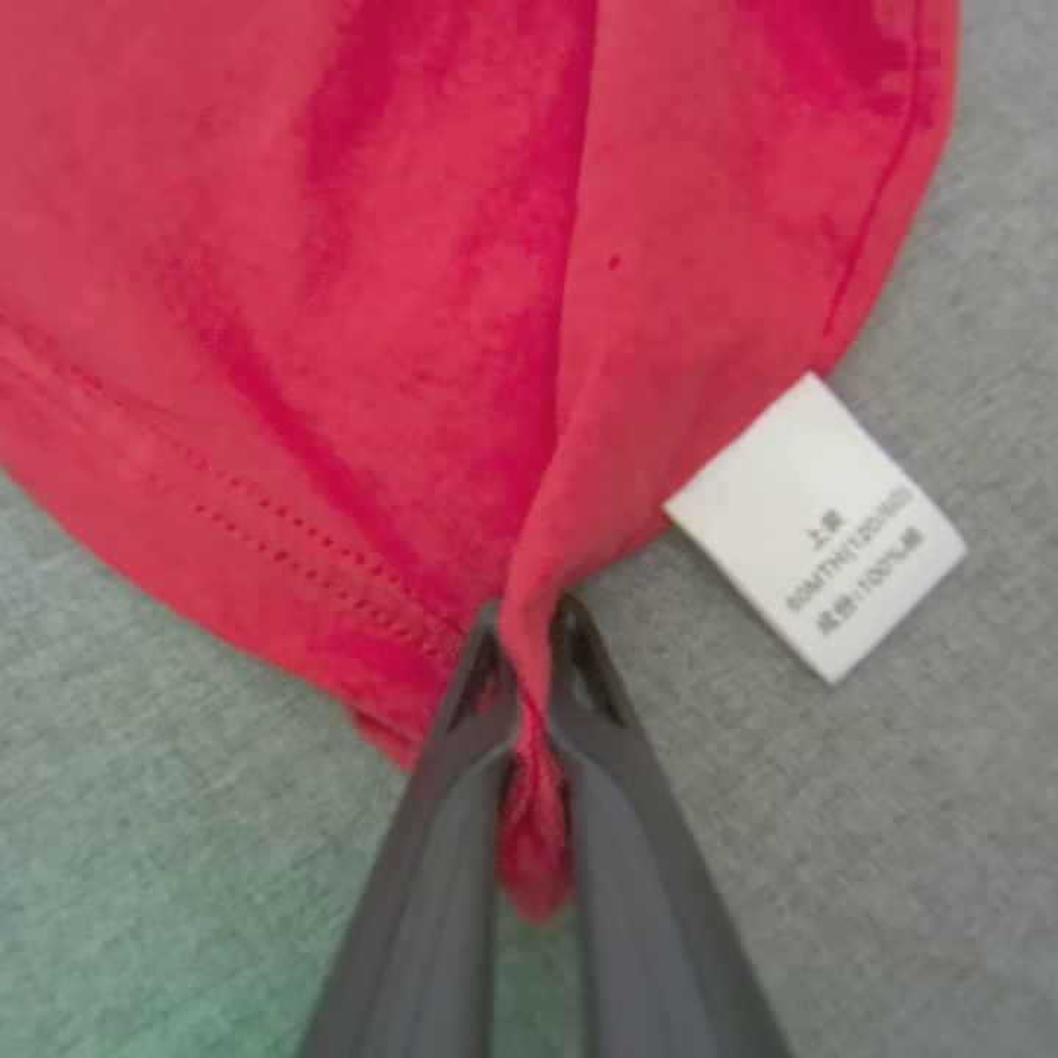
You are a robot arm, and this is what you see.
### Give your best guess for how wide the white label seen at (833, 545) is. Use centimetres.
3.0 centimetres or so.

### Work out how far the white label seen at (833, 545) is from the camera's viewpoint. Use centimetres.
Somewhere near 8.8 centimetres.

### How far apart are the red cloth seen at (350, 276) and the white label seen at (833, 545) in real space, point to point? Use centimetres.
About 7.0 centimetres apart.

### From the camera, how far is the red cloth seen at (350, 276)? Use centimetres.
About 9.6 centimetres.

